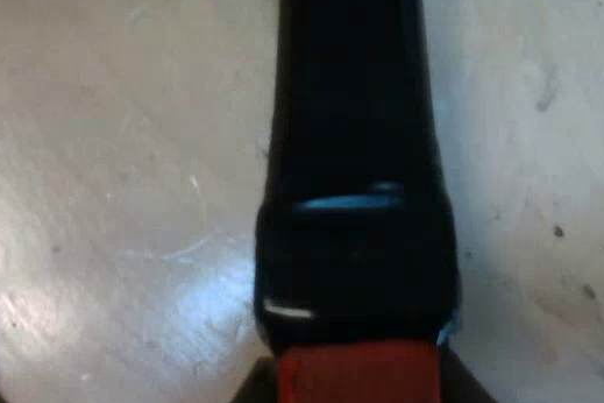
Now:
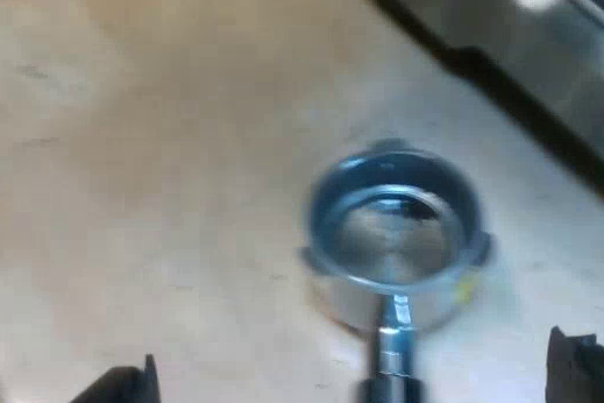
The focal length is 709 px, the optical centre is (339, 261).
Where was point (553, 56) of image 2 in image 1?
out of view
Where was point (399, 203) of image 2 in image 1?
out of view
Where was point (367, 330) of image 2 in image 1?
out of view
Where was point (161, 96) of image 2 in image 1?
out of view
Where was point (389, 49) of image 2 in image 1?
out of view
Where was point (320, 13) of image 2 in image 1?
out of view
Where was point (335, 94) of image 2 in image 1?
out of view
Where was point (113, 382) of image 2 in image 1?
on the gripper
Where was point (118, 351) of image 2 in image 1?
out of view
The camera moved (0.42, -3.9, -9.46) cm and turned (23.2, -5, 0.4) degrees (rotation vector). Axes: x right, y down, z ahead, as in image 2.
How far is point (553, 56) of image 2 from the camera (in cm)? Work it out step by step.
Match in image 1: out of view, so can't triangulate
Estimated depth ≈ 25.9 cm
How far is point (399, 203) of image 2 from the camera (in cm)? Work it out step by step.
Match in image 1: out of view, so can't triangulate
Estimated depth ≈ 26.0 cm
